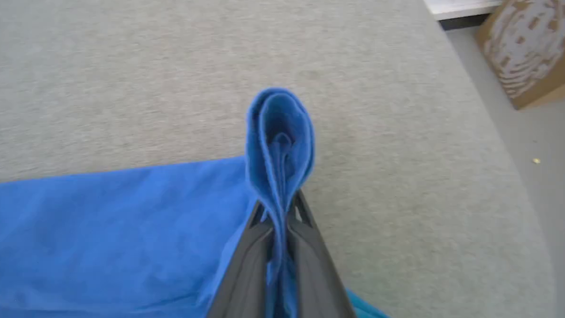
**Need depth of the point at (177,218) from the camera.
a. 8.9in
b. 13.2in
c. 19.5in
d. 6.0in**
d

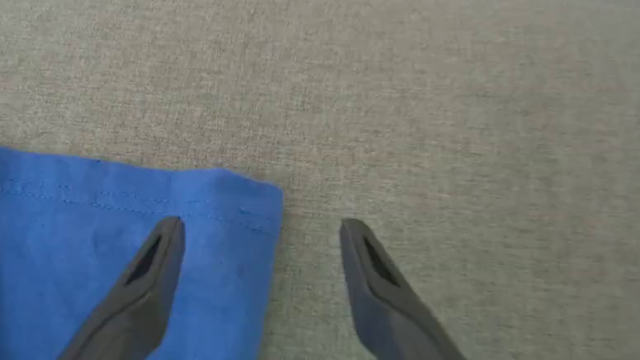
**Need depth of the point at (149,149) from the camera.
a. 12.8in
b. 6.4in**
b

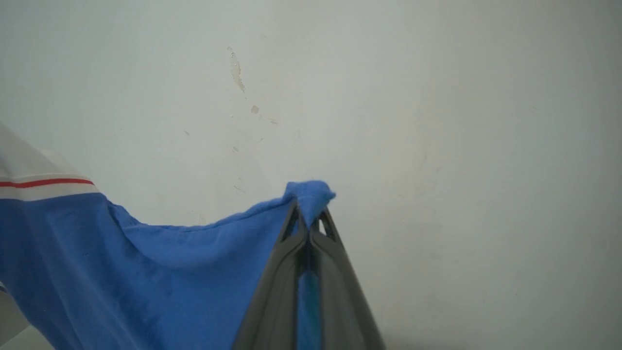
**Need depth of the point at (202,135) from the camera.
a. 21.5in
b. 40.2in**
a

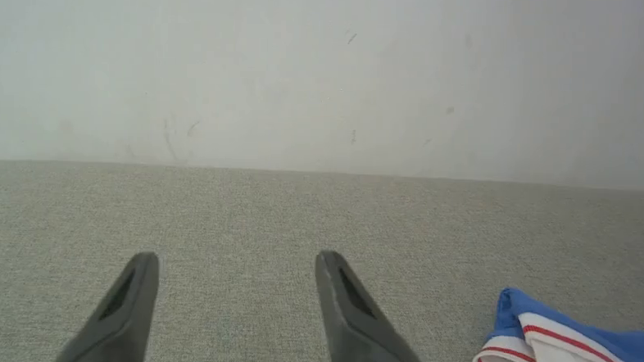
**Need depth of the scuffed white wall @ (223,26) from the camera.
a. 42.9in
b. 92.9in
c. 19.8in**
c

